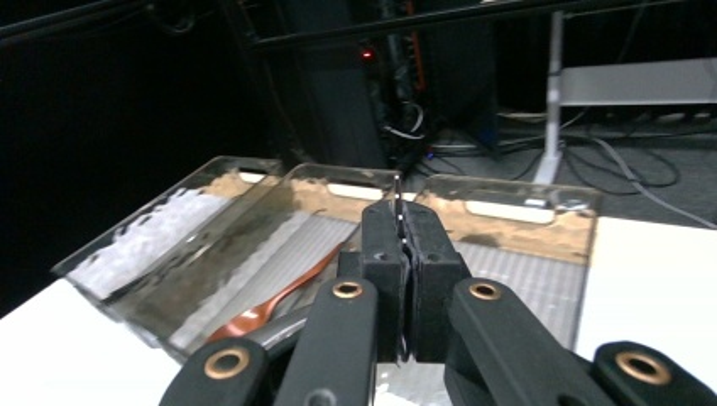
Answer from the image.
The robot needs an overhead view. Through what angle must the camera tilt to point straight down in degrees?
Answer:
about 58 deg
